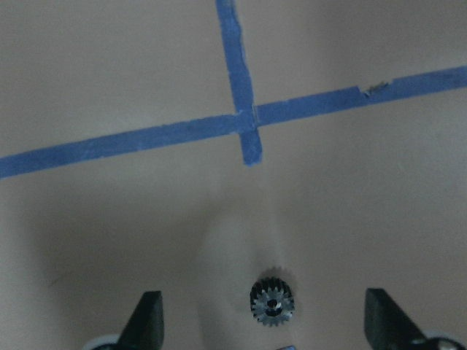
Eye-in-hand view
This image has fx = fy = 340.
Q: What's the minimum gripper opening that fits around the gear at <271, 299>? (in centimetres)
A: 2.1 cm
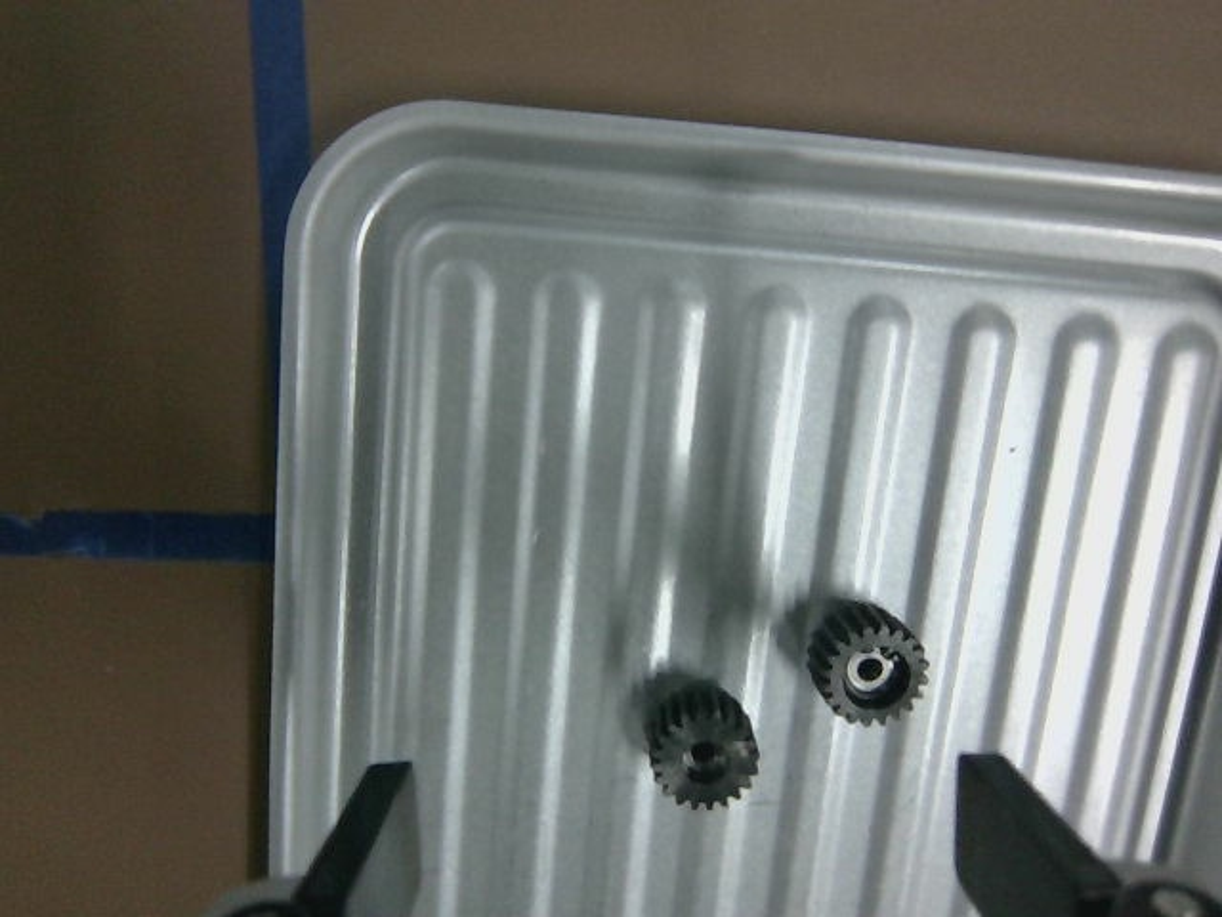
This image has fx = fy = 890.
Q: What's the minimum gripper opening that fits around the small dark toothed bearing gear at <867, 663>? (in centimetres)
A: 2.3 cm
